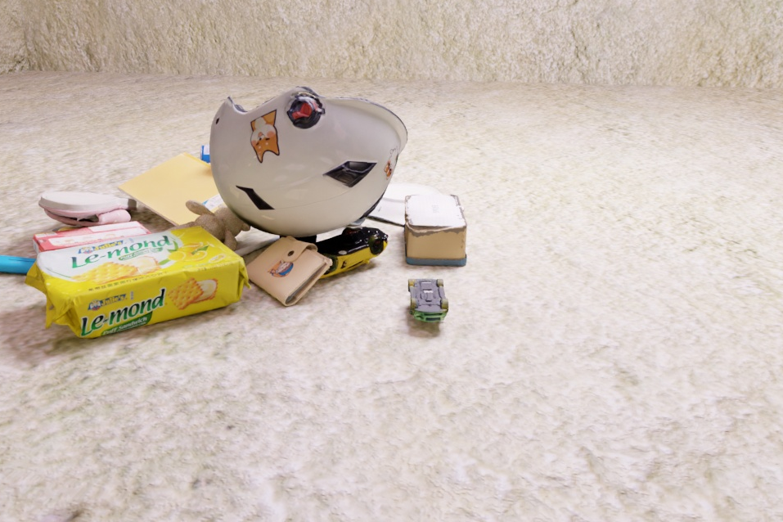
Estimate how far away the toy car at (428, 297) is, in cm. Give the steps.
Edge pixels: (428, 278), (428, 322)
True size ≈ 5.0 cm
Size in the image = 322 - 278 = 44 px
Focal length ≈ 750 px
Depth = focal length * true size / size in the image = 750 * 5.0 / 44 = 85.2 cm
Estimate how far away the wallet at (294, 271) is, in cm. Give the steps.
Edge pixels: (314, 244), (268, 293)
True size ≈ 8.6 cm
Size in the image = sqrt((314 - 268)^2 + (293 - 244)^2) = 67 px
Depth = focal length * true size / size in the image = 750 * 8.6 / 67 = 96.3 cm
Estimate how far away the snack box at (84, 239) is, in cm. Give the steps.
Edge pixels: (35, 243), (143, 226)
True size ≈ 15.4 cm
Size in the image = sqrt((143 - 35)^2 + (243 - 226)^2) = 109 px
Depth = focal length * true size / size in the image = 750 * 15.4 / 109 = 106.0 cm
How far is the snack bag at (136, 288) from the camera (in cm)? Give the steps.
Edge pixels: (46, 298), (245, 264)
True size ≈ 24.3 cm
Size in the image = sqrt((245 - 46)^2 + (298 - 264)^2) = 202 px
Depth = focal length * true size / size in the image = 750 * 24.3 / 202 = 90.2 cm
